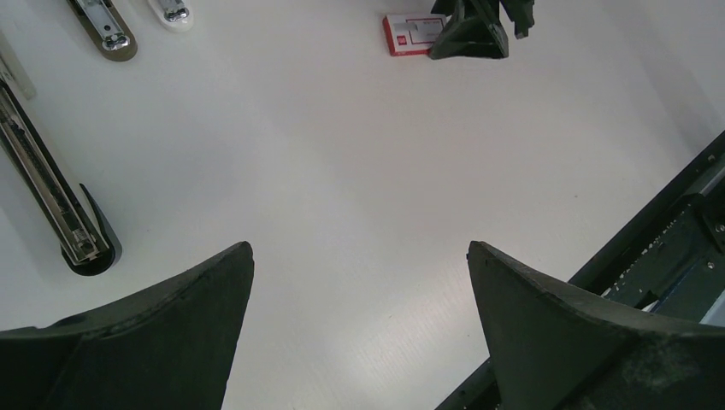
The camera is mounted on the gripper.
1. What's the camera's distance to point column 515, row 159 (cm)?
40.6 centimetres
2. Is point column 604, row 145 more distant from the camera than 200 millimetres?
Yes
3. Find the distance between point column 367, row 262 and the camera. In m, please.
0.333 metres
